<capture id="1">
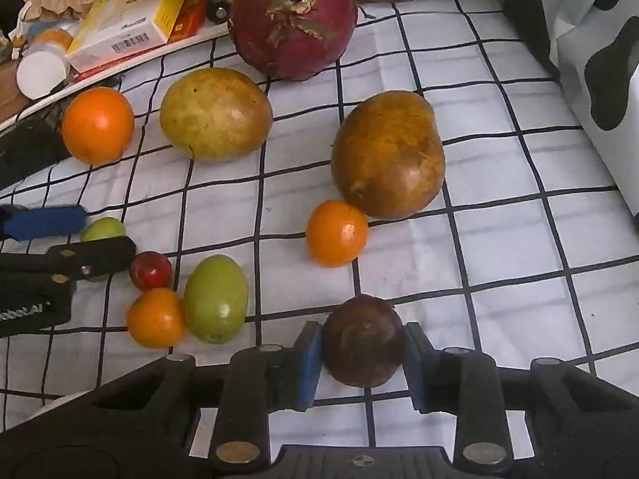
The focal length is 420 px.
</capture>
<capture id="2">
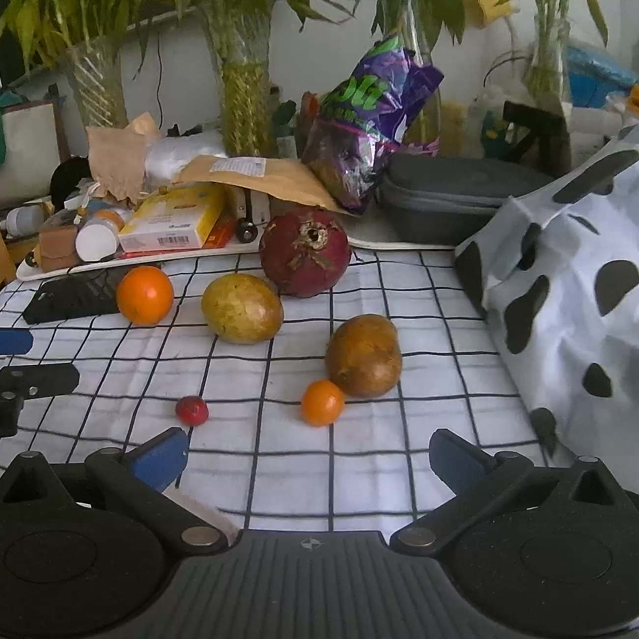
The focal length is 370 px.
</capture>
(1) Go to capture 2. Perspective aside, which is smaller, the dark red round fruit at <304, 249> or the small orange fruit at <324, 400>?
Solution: the small orange fruit
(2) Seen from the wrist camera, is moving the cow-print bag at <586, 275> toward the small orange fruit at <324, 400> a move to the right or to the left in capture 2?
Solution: left
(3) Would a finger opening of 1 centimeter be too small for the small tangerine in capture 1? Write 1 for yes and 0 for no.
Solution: 1
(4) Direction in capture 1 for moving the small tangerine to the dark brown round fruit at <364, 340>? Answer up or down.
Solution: down
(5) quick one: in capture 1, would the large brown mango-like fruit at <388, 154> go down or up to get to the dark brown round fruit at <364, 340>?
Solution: down
